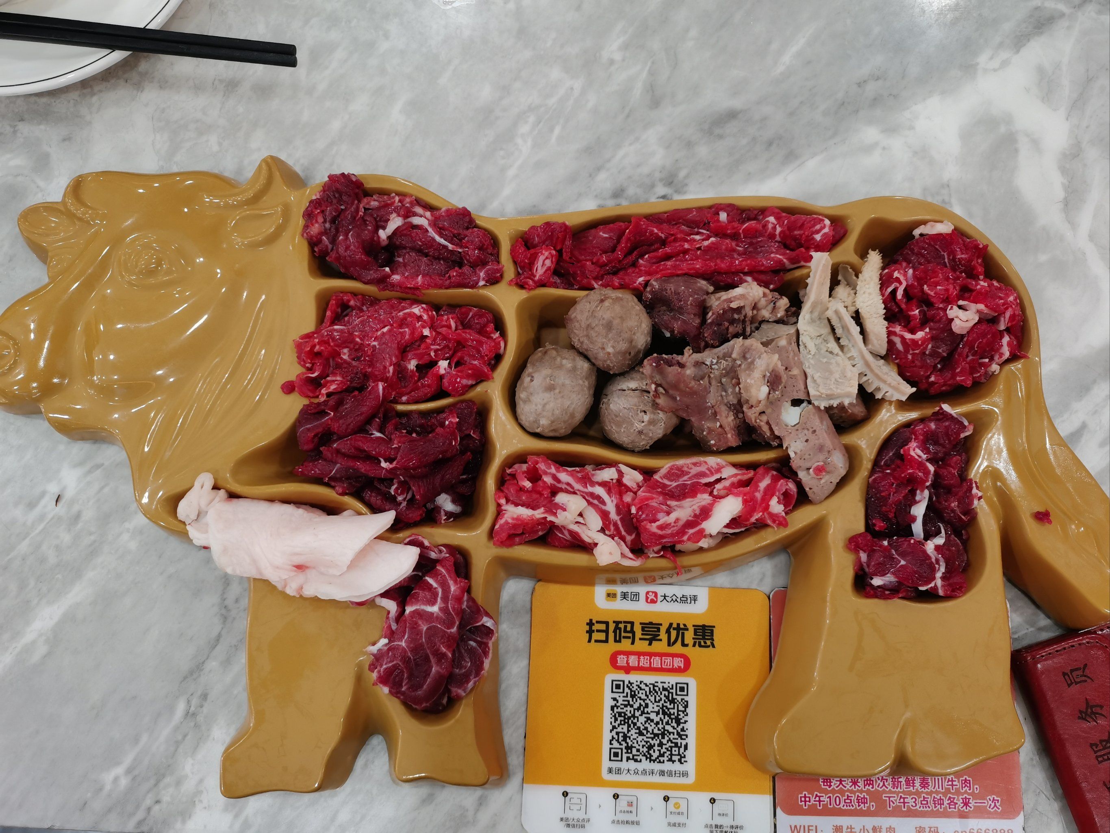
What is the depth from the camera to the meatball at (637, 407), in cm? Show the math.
Opposite edges: (608, 383), (654, 442)
Actual size parallel to the image plane ≈ 3.3 cm
Size in pixels = √((654 - 608)² + (442 - 383)²) = 75 px
Focal length ≈ 870 px
Depth = focal length × actual size / size in pixels = 870 × 3.3 / 75 = 38.3 cm
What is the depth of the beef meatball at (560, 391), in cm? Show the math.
Opposite edges: (556, 345), (556, 436)
Actual size parallel to the image plane ≈ 4.0 cm
Size in pixels = 436 - 345 = 91 px
Depth = focal length × actual size / size in pixels = 870 × 4.0 / 91 = 38.2 cm
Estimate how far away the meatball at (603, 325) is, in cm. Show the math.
Opposite edges: (565, 325), (651, 325)
Actual size parallel to the image plane ≈ 3.8 cm
Size in pixels = 651 - 565 = 86 px
Depth = focal length × actual size / size in pixels = 870 × 3.8 / 86 = 38.4 cm
